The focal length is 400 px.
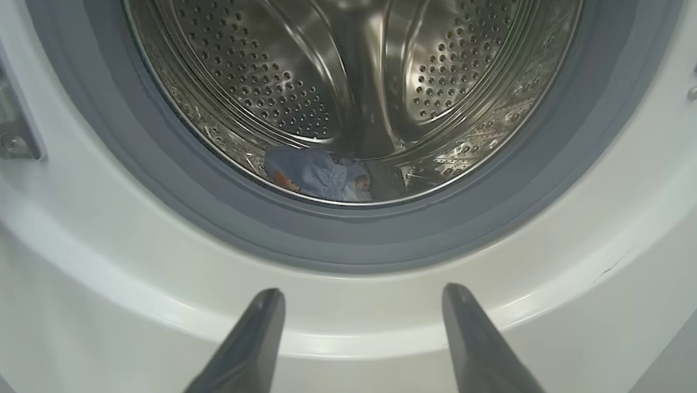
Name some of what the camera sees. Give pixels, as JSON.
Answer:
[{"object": "round steel drum", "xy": [357, 64]}]

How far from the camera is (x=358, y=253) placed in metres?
0.284

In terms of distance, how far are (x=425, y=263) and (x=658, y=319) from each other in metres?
0.210

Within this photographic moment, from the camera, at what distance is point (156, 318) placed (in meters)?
0.286

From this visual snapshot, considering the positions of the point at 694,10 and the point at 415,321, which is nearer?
the point at 694,10

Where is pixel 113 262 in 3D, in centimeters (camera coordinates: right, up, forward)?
(-15.5, -4.4, 27.2)

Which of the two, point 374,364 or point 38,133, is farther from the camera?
point 374,364

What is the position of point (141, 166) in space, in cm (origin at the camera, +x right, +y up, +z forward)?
(-11.8, 1.6, 23.9)

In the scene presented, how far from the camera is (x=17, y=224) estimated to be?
244mm

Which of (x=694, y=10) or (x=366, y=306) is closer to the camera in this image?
(x=694, y=10)

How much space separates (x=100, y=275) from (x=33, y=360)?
10.9cm

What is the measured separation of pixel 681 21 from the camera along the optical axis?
204 millimetres

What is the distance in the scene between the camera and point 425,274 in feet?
0.975

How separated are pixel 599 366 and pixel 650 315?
72 millimetres

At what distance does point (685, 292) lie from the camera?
0.965ft

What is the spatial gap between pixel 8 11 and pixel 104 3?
40 mm

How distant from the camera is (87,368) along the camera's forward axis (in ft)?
1.020

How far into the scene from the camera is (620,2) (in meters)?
0.205
